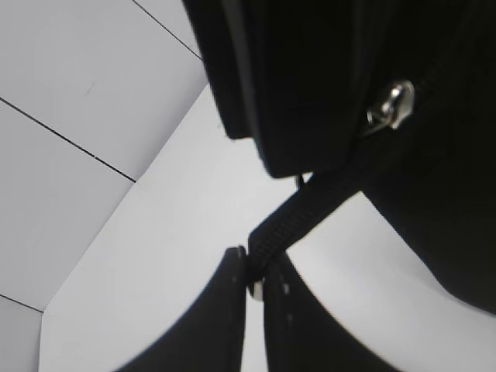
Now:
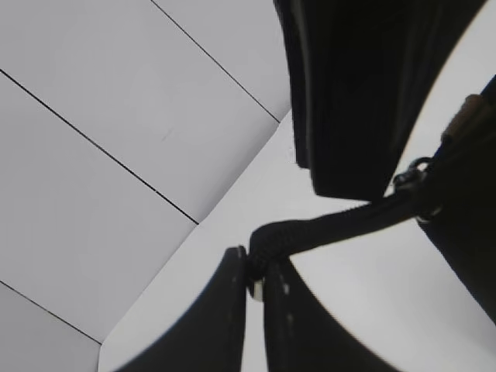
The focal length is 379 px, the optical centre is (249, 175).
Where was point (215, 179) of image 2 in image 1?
[150, 134]
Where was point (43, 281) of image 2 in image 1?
out of view
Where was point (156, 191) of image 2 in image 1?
[84, 150]
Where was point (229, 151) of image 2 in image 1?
[162, 103]
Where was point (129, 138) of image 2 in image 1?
[45, 93]
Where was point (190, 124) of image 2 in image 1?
[114, 74]
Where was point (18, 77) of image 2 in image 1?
out of view
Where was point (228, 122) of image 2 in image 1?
[157, 71]
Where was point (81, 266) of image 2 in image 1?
[9, 236]
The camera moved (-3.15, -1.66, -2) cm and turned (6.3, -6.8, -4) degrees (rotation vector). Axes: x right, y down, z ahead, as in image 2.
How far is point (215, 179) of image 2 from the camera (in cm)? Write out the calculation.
Same point in image 1: (150, 134)
Lens distortion: small
Corrected for the turn = (150, 134) rotated by (-6.3, 6.8, 4) degrees = (199, 171)
Disparity in x = 199 - 215 = -16 px
Pixels from centre = 199 - 249 = -50 px
Depth = (focal length * move right - pixels from centre * move ahead) / disparity = (379 * (-3.15) - (-50) * (-2)) / (-16) = (-1193.85 - 100) / (-16) = -1293.85 / (-16) = 80.9 cm
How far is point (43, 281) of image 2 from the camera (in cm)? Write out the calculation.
Same point in image 1: out of view, so can't triangulate
Estimated depth ~ 73.6 cm
